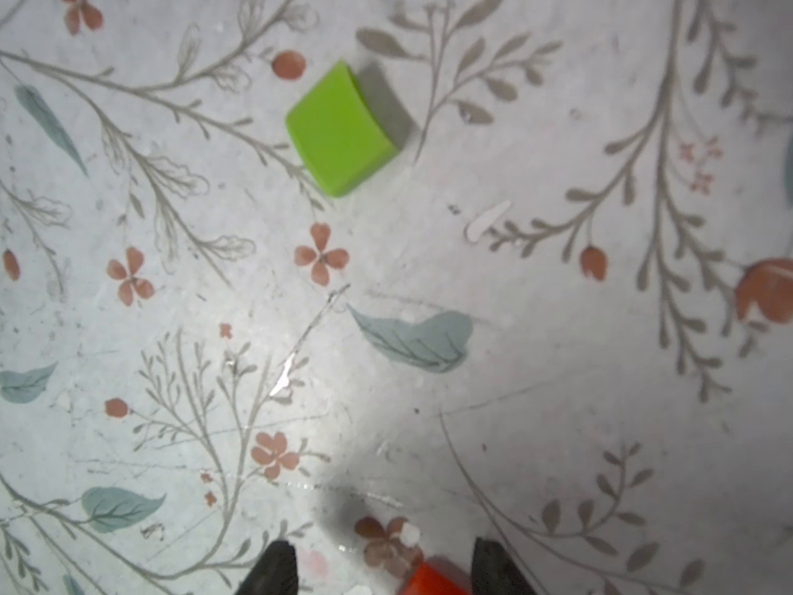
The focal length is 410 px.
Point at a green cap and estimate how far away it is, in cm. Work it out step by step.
Position in the image: (345, 146)
Edge pixels: (299, 153), (370, 111)
Span in pixels = sqrt((370 - 299)**2 + (153 - 111)**2) = 82 px
Real span ~ 1.6 cm
Depth = focal length * real span / span in pixels = 410 * 1.6 / 82 = 8.0 cm
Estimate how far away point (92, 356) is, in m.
0.118
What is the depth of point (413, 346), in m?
0.094
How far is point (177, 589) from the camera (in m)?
0.124
